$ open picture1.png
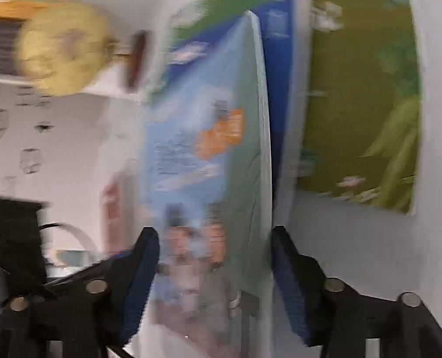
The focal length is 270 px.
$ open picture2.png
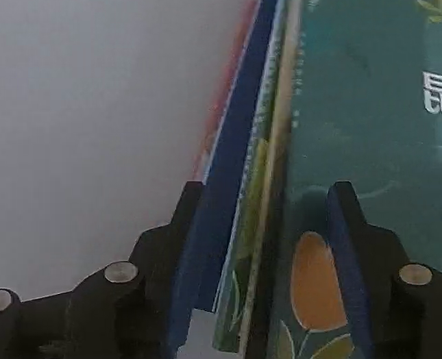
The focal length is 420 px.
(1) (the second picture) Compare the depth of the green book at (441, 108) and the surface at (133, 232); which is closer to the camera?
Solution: green book at (441, 108)
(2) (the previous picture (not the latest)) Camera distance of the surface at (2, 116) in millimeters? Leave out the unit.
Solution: 1359
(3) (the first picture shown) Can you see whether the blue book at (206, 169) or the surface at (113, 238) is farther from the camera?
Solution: surface at (113, 238)
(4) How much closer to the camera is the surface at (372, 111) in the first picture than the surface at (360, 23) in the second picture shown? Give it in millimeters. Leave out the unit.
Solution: 41
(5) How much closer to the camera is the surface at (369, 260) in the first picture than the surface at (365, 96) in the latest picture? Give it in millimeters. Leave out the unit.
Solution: 34
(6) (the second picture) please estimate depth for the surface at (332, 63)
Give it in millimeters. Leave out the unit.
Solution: 141
